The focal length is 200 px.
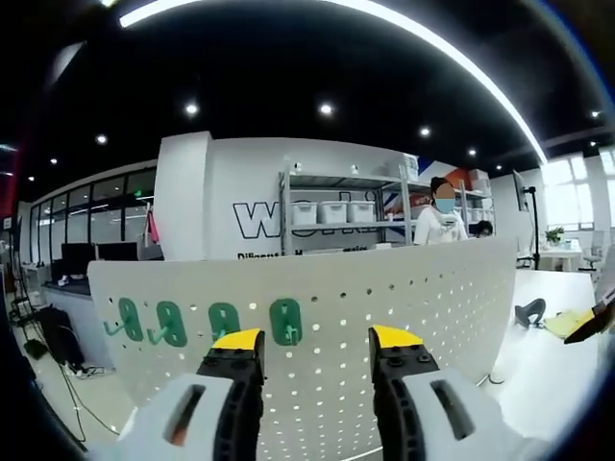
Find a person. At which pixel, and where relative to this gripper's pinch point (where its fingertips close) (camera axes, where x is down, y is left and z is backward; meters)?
[440, 221], offset (-0.156, -0.966, -1.190)

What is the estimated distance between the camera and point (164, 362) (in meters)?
0.127

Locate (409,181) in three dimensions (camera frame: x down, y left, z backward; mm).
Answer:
(-721, -1310, -2461)

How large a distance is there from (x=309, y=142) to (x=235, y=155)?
1.067 m

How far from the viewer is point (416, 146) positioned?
10.737 ft

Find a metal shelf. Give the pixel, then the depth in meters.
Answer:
(332,181), 2.387 meters

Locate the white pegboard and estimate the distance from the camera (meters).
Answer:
(404, 317), 0.188 meters

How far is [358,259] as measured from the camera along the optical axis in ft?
0.573

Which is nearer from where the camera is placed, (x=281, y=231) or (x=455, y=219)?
(x=455, y=219)

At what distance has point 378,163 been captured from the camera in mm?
3015

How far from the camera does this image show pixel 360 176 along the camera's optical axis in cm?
225.3

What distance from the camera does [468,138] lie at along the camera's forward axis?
9.149 feet

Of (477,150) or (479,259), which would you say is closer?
(479,259)

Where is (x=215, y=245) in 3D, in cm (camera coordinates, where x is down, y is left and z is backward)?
(12.6, 122.3, -234.9)

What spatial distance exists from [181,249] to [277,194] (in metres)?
1.394

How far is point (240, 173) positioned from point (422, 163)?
3184 millimetres

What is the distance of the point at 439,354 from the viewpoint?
0.206 m

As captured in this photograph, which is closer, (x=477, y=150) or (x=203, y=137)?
(x=203, y=137)

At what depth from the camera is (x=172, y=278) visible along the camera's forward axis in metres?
0.135

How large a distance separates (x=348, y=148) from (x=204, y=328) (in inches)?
124.54
